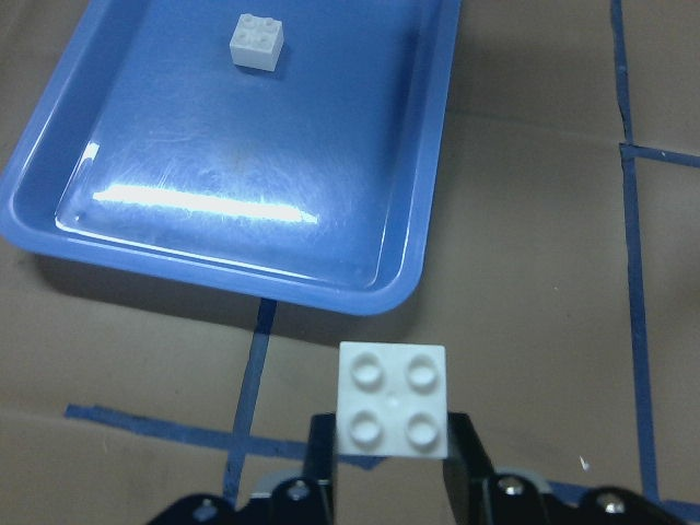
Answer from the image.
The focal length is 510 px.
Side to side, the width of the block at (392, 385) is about 0.031 m.
